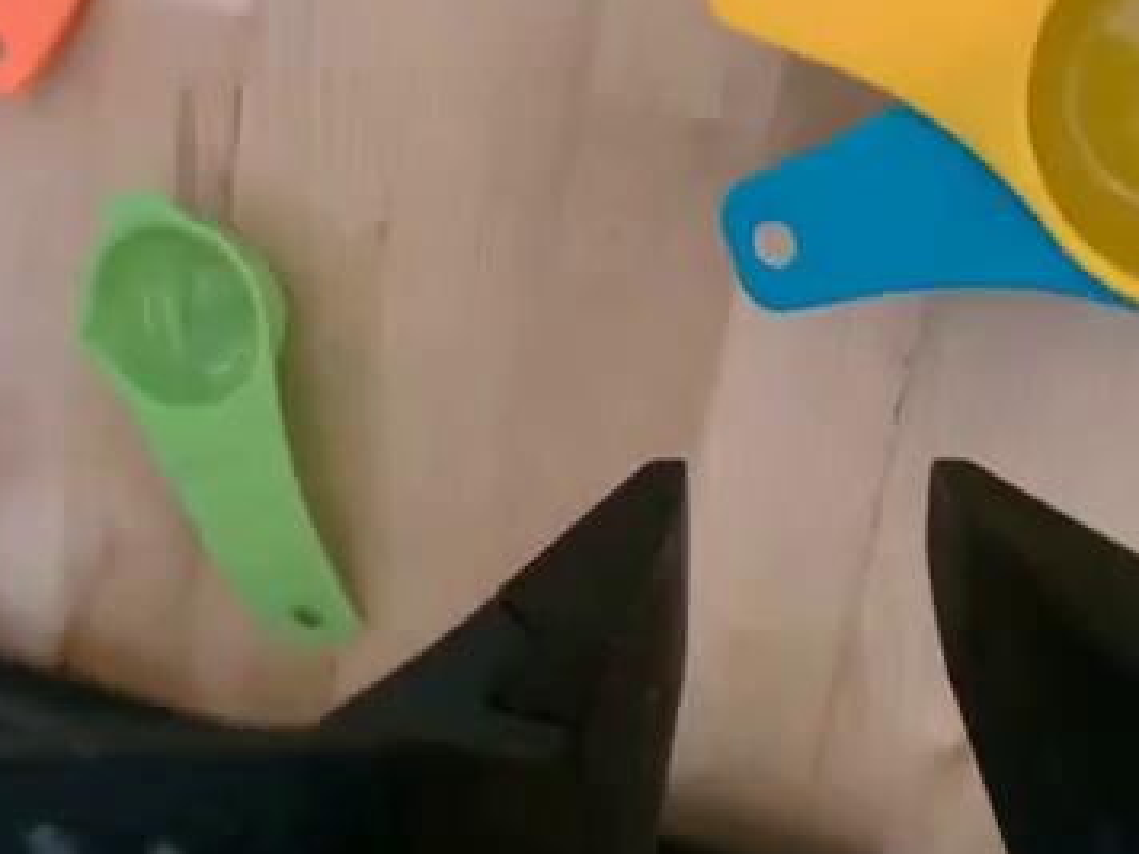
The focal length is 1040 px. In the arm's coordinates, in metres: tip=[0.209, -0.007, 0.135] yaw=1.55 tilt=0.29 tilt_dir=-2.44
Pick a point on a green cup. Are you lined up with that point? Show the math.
Green cup: at (187, 334)
Where the gripper would land: (889, 334)
Offset right in the picture ~ -0.173 m
Offset up in the picture ~ -0.003 m
Picture right, in the arm's axes = (cos(yaw), sin(yaw)) = (cos(1.55), sin(1.55)) = (0.021, 1.000)
Picture up, in the arm's axes = (-sin(yaw), cos(yaw)) = (-1.000, 0.021)
Move = offset right * picture right + offset up * picture up = -0.173 * (0.021, 1.000) + (-0.003) * (-1.000, 0.021) = (-0.001, -0.173) m
New position = tip + move = (0.209, -0.007) + (-0.001, -0.173) = (0.208, -0.180) m
Length of the move = sqrt((-0.001)**2 + (-0.173)**2) = 0.173 m
Lined up (within 0.02 m)? 0.173 >= 0.02, so no
